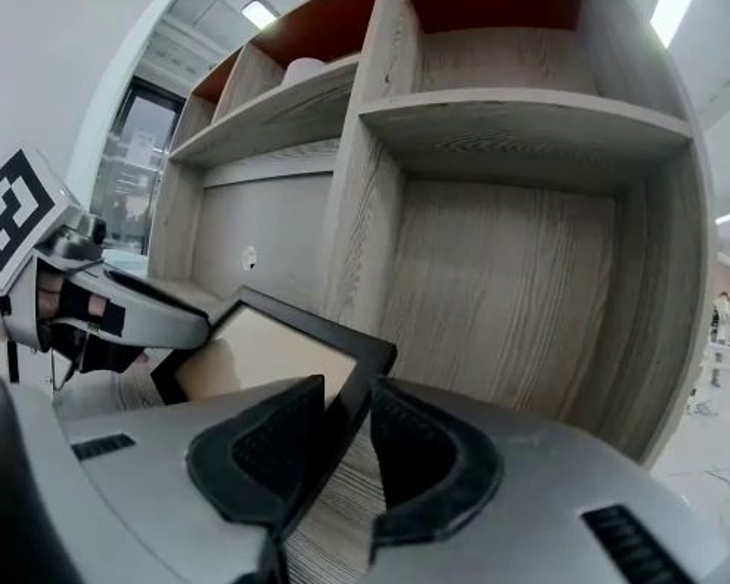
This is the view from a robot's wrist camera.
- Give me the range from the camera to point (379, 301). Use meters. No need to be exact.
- Roughly 0.26 m.
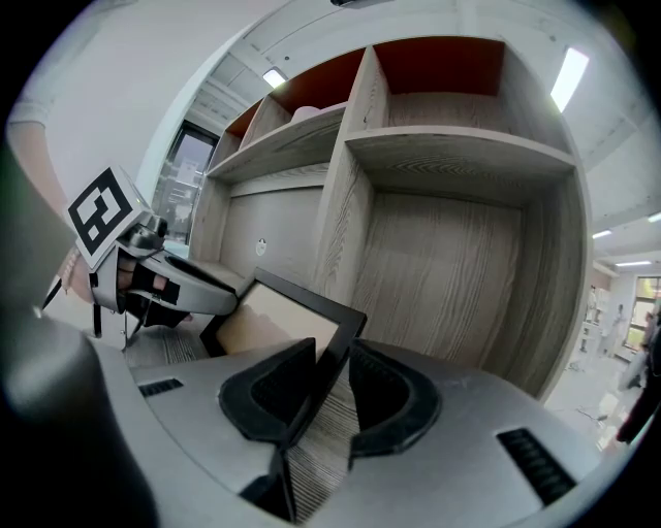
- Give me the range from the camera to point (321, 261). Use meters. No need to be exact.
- Roughly 0.17 m.
